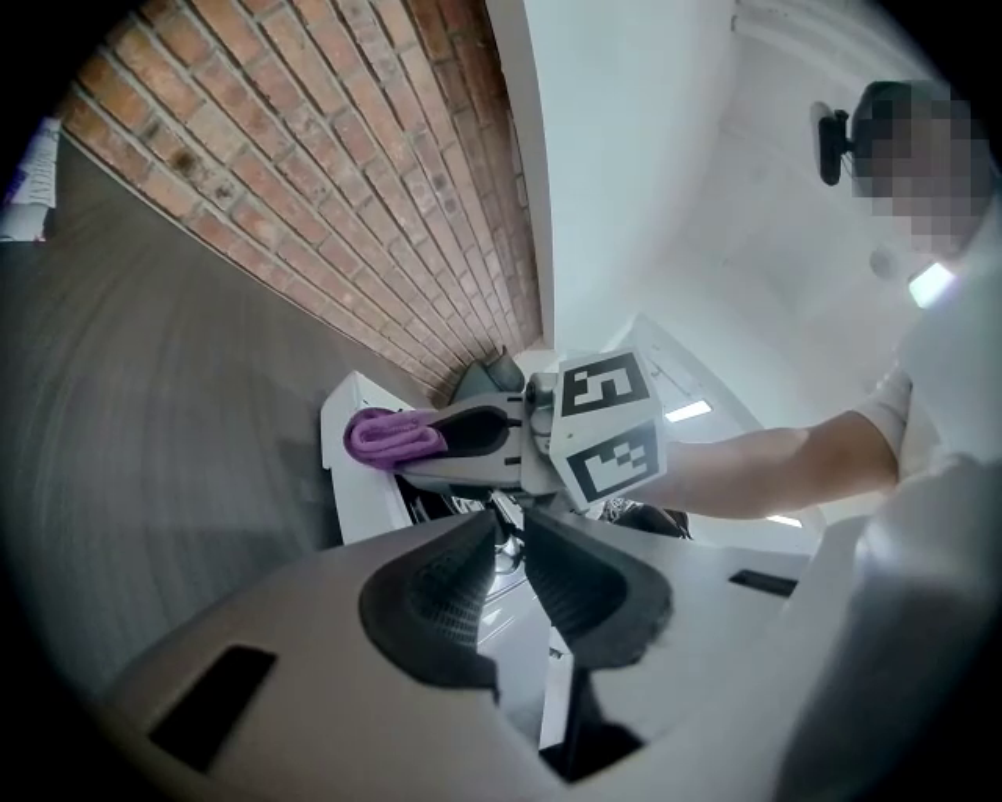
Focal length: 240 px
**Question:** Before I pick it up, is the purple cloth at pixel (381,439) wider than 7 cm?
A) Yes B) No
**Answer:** B)

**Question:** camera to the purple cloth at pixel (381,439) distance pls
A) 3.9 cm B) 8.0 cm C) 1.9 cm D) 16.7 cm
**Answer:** D)

